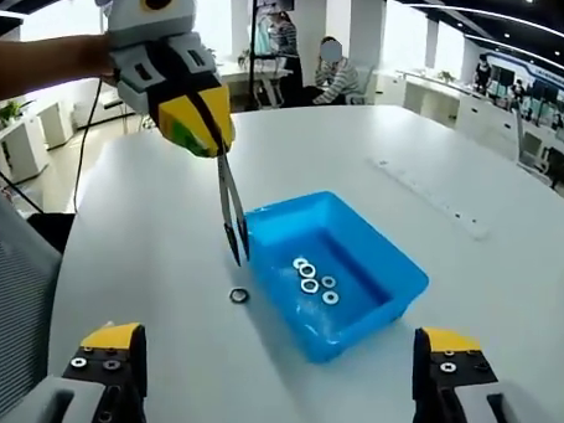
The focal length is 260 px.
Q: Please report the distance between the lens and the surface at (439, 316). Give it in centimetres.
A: About 22.3 centimetres.
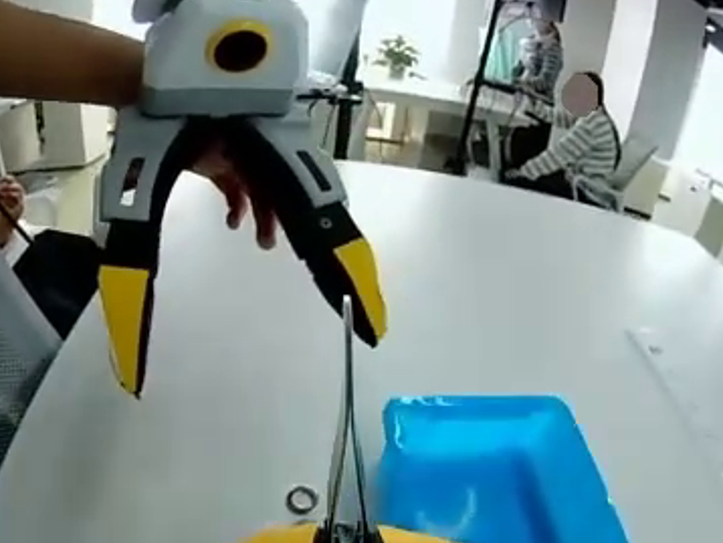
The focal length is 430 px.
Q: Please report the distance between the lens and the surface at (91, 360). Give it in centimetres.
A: About 28.0 centimetres.
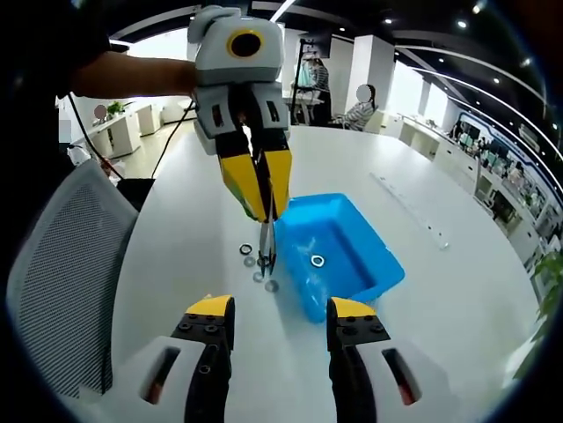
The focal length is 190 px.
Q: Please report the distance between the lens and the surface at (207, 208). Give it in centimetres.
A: About 31.5 centimetres.
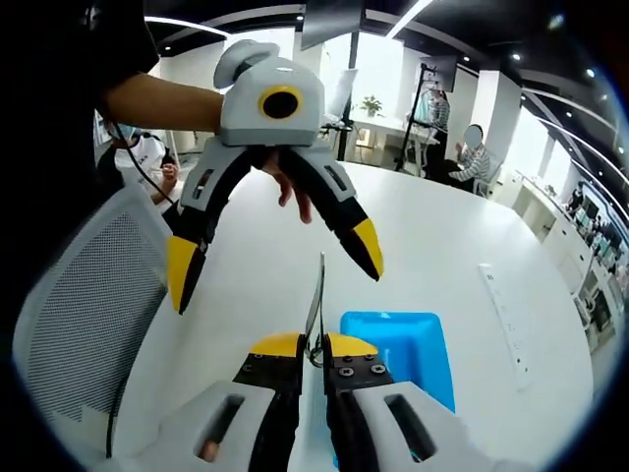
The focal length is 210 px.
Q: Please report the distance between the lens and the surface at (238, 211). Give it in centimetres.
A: About 41.7 centimetres.
